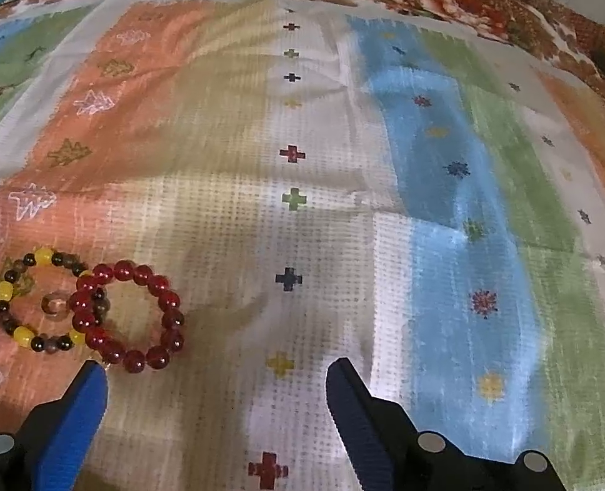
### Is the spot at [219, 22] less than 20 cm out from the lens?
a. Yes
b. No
b

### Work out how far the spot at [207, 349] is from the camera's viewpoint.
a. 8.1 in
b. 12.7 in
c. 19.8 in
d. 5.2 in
a

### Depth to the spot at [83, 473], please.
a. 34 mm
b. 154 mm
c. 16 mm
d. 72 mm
b

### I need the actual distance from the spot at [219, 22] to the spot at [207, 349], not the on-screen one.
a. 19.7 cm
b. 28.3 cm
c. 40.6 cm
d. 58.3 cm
c

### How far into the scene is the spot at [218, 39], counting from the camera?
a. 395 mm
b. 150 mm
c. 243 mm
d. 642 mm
a

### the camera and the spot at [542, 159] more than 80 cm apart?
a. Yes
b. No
b

